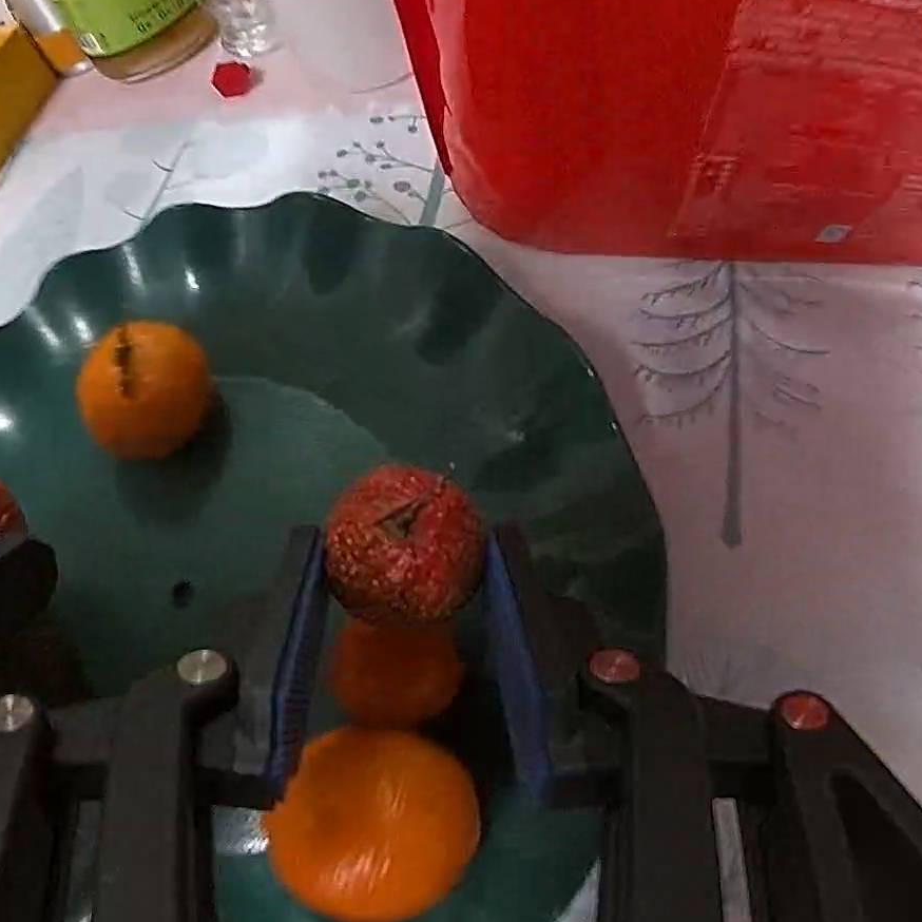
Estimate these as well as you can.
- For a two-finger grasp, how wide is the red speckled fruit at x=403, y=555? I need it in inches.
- 1.1 in
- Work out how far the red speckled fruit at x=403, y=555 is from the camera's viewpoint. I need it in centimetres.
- 10.6 cm
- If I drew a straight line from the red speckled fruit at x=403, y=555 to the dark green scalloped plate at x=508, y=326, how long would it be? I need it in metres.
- 0.071 m
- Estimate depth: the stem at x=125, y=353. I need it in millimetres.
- 158 mm
